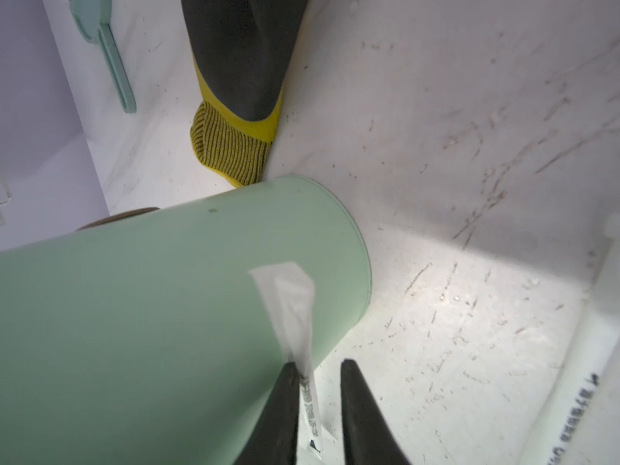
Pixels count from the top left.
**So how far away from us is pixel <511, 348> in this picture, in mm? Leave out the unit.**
107

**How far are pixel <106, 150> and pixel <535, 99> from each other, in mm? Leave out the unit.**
520

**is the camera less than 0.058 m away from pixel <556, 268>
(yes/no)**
No

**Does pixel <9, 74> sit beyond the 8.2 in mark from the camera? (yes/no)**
Yes

